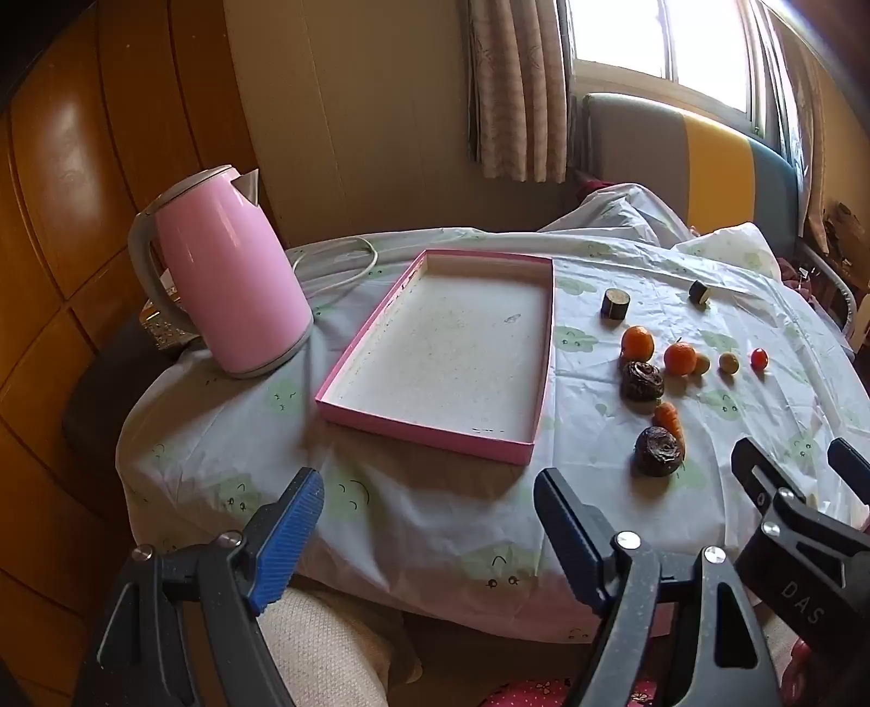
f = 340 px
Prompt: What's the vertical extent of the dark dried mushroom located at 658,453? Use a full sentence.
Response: As it sits, the dark dried mushroom located at 658,453 is 2.2 centimetres tall.

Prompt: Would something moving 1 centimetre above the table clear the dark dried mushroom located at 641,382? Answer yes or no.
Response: No

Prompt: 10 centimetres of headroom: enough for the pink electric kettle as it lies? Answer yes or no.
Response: No

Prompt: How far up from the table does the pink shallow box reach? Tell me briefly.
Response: The pink shallow box stands 3.5 centimetres high.

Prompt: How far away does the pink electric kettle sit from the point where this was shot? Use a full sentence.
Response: The picture puts the pink electric kettle at a depth of 30.1 centimetres.

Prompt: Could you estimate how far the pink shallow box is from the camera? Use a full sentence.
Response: The camera sees the pink shallow box at a depth of 34.0 centimetres.

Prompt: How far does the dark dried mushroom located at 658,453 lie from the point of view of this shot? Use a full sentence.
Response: Seen from the camera, the dark dried mushroom located at 658,453 lies at a depth of 21.1 centimetres.

